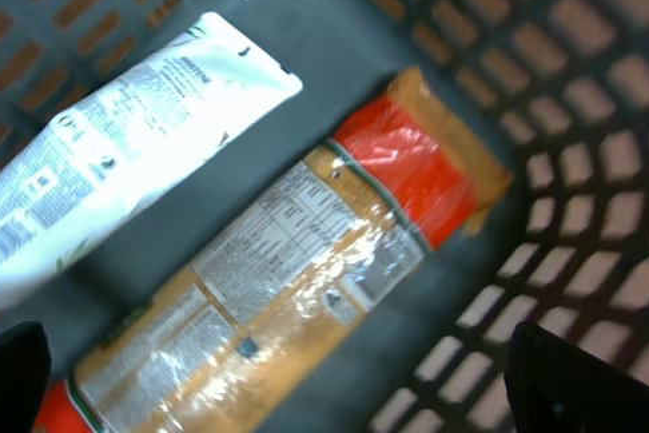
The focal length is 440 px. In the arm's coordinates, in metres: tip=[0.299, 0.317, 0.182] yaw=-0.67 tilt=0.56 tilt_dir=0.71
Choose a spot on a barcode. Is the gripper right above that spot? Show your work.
Barcode: at (12, 234)
Going straight down, the gripper lands at: (240, 283)
Error right in the picture: about -0.102 m
Error up in the picture: about 0.024 m
Picture right, in the arm's axes = (cos(yaw), sin(yaw)) = (cos(-0.67), sin(-0.67)) = (0.784, -0.621)
Picture up, in the arm's axes = (-sin(yaw), cos(yaw)) = (0.621, 0.784)
Move = error right * picture right + error up * picture up = -0.102 * (0.784, -0.621) + 0.024 * (0.621, 0.784) = (-0.065, 0.082) m
Target = tip + move = (0.299, 0.317) + (-0.065, 0.082) = (0.234, 0.399) m
Distance to move = sqrt((-0.065)^2 + 0.082^2) = 0.105 m
Lined up (within 0.02 m)? 0.105 >= 0.02, so no
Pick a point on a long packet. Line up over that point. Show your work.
Long packet: at (257, 310)
Going straight down, the gripper lands at: (240, 283)
Error right in the picture: about 0.008 m
Error up in the picture: about -0.013 m
Picture right, in the arm's axes = (cos(yaw), sin(yaw)) = (cos(-0.67), sin(-0.67)) = (0.784, -0.621)
Picture up, in the arm's axes = (-sin(yaw), cos(yaw)) = (0.621, 0.784)
Move = error right * picture right + error up * picture up = 0.008 * (0.784, -0.621) + (-0.013) * (0.621, 0.784) = (-0.002, -0.015) m
Target = tip + move = (0.299, 0.317) + (-0.002, -0.015) = (0.297, 0.302) m
Distance to move = sqrt((-0.002)^2 + (-0.015)^2) = 0.015 m
Lined up already (within 0.02 m)? 0.015 < 0.02, so yes
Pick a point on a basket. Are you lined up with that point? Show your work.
Basket: at (546, 36)
Going straight down, the gripper lands at: (240, 283)
Error right in the picture: about 0.134 m
Error up in the picture: about 0.115 m
Picture right, in the arm's axes = (cos(yaw), sin(yaw)) = (cos(-0.67), sin(-0.67)) = (0.784, -0.621)
Picture up, in the arm's axes = (-sin(yaw), cos(yaw)) = (0.621, 0.784)
Move = error right * picture right + error up * picture up = 0.134 * (0.784, -0.621) + 0.115 * (0.621, 0.784) = (0.176, 0.007) m
Target = tip + move = (0.299, 0.317) + (0.176, 0.007) = (0.475, 0.324) m
Distance to move = sqrt(0.176^2 + 0.007^2) = 0.176 m
Lined up (within 0.02 m)? 0.176 >= 0.02, so no
